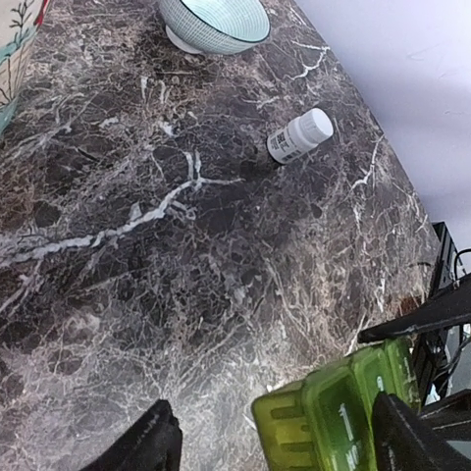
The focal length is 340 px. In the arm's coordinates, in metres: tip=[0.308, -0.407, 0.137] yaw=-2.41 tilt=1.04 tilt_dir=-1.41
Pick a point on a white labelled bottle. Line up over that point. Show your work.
White labelled bottle: pixel (311, 128)
Where the gripper would land: (277, 415)
Error right in the picture ≈ 0.105 m
Error up in the picture ≈ 0.207 m
Picture right, in the arm's axes = (cos(yaw), sin(yaw)) = (cos(-2.41), sin(-2.41)) = (-0.744, -0.668)
Picture up, in the arm's axes = (-sin(yaw), cos(yaw)) = (0.668, -0.744)
Move = error right × picture right + error up × picture up = 0.105 × (-0.744, -0.668) + 0.207 × (0.668, -0.744) = (0.060, -0.224) m
New position = tip + move = (0.308, -0.407) + (0.060, -0.224) = (0.368, -0.631) m
Length of the move = √(0.060² + (-0.224)²) = 0.232 m
Lined up already (within 0.02 m)? 0.232 ≥ 0.02, so no
